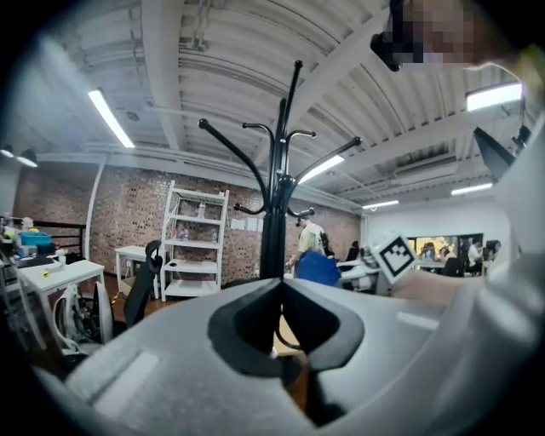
The pole near x=273, y=222 and point x=236, y=143: which is further from the camera?
point x=236, y=143
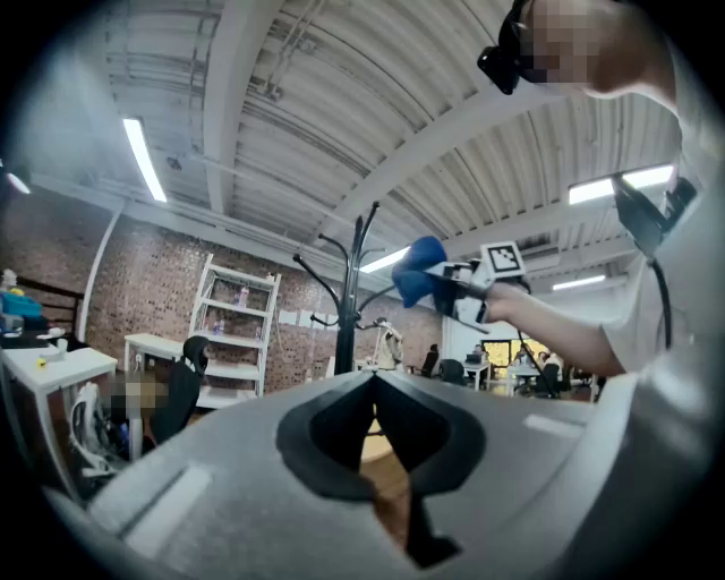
The rack near x=347, y=322 and the cloth near x=417, y=270: which is further from the camera?
the rack
